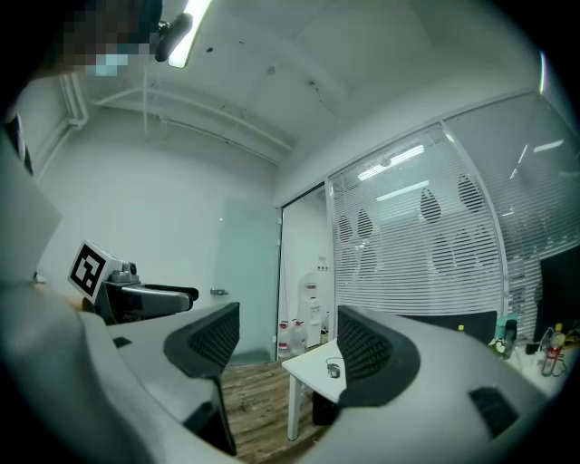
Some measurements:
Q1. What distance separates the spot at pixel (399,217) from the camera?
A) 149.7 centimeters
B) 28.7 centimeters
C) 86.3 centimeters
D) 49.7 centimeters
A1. C) 86.3 centimeters

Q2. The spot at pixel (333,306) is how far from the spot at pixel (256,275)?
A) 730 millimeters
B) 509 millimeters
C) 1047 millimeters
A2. C) 1047 millimeters

